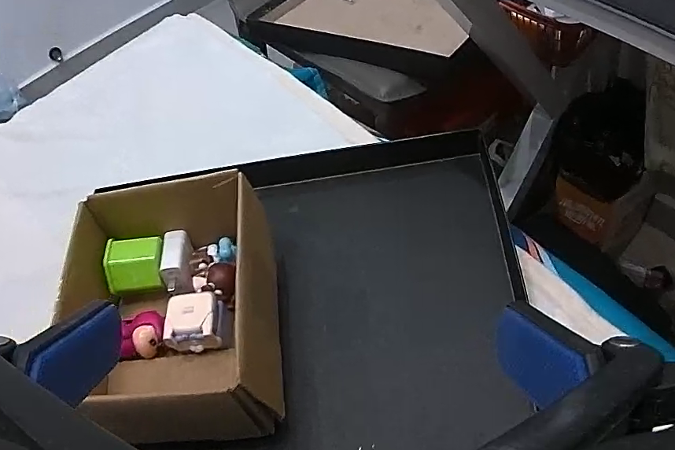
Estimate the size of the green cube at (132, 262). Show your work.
True span ≈ 4.6 cm
Opposite edges: (131, 239), (134, 293)
Span in pixels = √((134 - 131)² + (293 - 239)²) = 54 px
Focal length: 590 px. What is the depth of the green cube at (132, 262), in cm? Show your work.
Distance = focal length × true span / span in pixels = 590 × 4.6 / 54 = 50.3 cm
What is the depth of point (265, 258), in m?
0.456
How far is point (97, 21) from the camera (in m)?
1.689
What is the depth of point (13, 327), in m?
0.513
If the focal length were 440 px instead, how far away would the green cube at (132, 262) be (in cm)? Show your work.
Distance = focal length × true span / span in pixels = 440 × 4.6 / 54 = 37.5 cm
